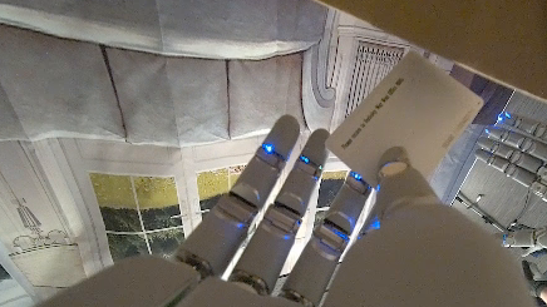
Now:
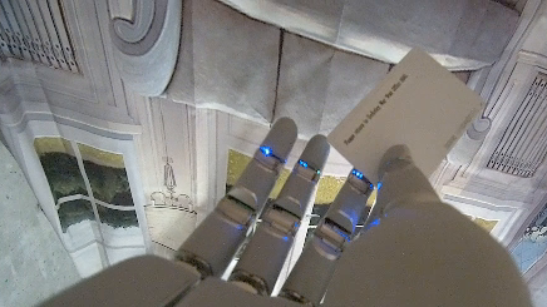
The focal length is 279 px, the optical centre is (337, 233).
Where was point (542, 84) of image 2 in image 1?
[365, 50]
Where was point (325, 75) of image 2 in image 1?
[165, 82]
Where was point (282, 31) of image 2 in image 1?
[103, 47]
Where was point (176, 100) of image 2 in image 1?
[2, 139]
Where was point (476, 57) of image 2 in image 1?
[302, 38]
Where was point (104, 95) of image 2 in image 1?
out of view
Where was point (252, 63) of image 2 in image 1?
[81, 83]
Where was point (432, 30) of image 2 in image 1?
[254, 23]
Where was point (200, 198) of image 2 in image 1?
[75, 228]
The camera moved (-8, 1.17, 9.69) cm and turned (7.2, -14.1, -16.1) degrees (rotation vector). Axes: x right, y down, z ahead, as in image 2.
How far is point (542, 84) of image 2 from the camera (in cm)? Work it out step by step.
In image 1: (365, 50)
Lens distortion: small, but non-square pixels can throw off triangulation
Depth by eye ≈ 53.7 cm
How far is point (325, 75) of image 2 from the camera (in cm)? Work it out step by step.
In image 1: (165, 82)
Lens distortion: small, but non-square pixels can throw off triangulation
Depth by eye ≈ 46.1 cm
